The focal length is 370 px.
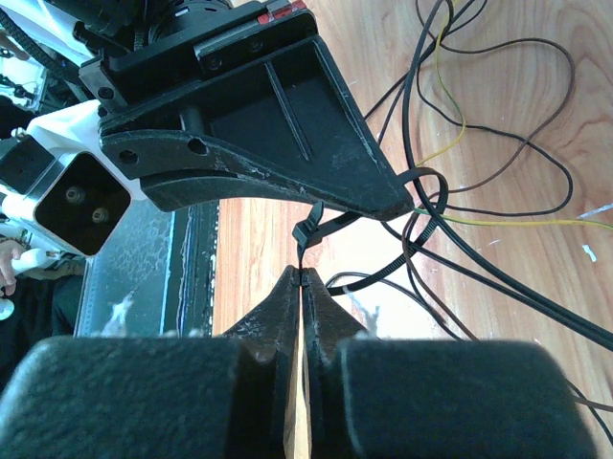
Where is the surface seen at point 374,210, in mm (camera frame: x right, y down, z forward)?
(24, -5, 124)

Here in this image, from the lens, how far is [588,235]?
0.620ft

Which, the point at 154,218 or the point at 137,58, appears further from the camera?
the point at 154,218

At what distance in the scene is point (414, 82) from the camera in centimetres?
29.1

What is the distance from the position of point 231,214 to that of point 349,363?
0.420m

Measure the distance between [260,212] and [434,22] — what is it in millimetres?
236

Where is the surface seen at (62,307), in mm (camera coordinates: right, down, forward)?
(-659, 220, 1008)

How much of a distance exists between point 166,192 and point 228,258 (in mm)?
261

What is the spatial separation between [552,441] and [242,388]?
27 mm

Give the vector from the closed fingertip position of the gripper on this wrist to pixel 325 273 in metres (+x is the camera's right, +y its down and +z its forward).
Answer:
(0.024, 0.020, 0.164)

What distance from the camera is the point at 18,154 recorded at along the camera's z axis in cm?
16.2

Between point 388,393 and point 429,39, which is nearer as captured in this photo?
point 388,393

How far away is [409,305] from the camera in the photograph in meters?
0.253

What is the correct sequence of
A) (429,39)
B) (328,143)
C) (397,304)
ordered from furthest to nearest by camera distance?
1. (429,39)
2. (397,304)
3. (328,143)

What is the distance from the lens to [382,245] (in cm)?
27.9

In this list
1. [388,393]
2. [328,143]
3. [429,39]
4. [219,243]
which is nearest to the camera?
[388,393]

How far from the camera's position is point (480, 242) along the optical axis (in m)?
0.228

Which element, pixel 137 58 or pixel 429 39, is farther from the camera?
pixel 429 39

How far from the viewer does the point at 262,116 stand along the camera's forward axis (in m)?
0.155

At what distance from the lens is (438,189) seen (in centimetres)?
25.7

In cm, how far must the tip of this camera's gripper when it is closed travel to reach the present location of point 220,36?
10.0

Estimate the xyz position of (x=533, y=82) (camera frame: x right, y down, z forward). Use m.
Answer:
(0.140, -0.089, 0.226)

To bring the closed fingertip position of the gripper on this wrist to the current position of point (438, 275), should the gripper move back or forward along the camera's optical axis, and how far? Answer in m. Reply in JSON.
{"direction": "forward", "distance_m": 0.094}

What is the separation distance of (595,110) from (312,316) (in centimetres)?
20.6

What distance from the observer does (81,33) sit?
193 mm

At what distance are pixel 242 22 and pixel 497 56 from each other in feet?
0.601

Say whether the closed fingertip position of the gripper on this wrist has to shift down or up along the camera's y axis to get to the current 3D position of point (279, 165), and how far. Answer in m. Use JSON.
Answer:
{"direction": "up", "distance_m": 0.042}
